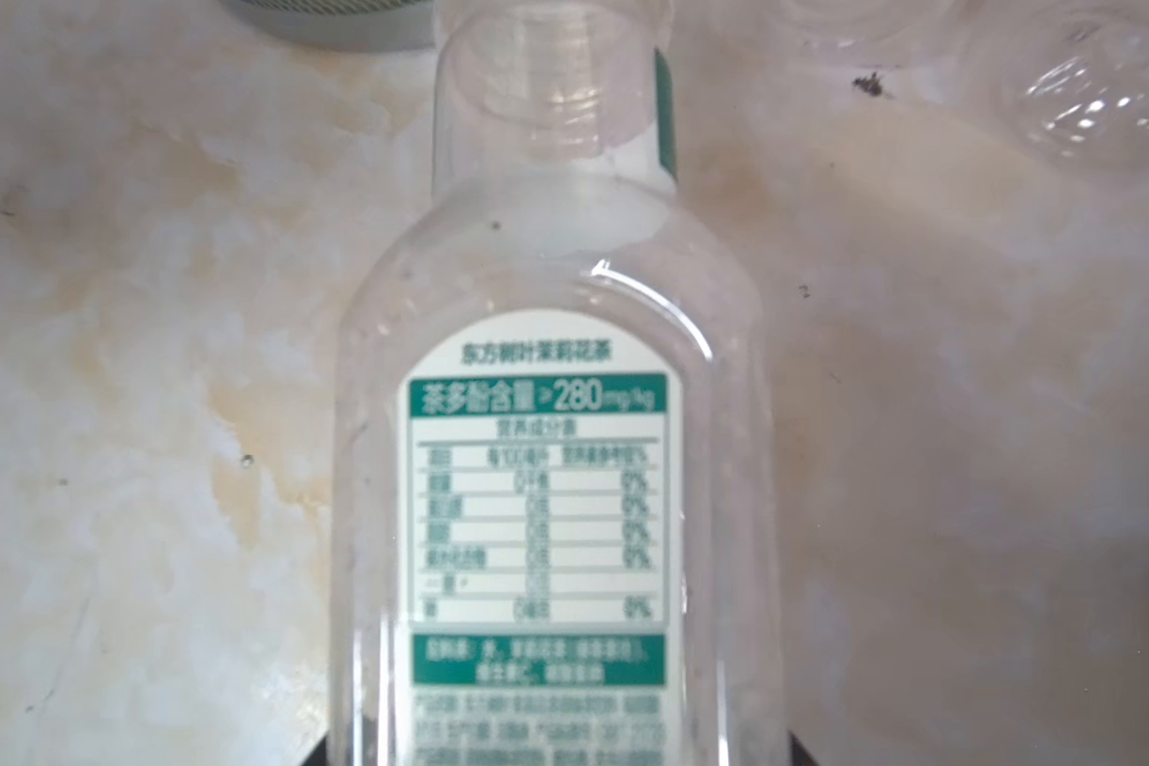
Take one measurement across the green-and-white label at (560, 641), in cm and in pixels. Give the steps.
True size ≈ 2.9 cm
Edges: (402, 641), (679, 641)
Apparent size = 679 - 402 = 277 px
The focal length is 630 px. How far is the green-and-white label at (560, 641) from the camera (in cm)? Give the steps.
Depth = focal length × true size / apparent size = 630 × 2.9 / 277 = 6.6 cm
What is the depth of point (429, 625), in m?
0.067
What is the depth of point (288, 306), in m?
0.199
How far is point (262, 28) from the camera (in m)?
0.225
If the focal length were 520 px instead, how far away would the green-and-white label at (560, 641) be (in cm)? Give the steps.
Depth = focal length × true size / apparent size = 520 × 2.9 / 277 = 5.4 cm
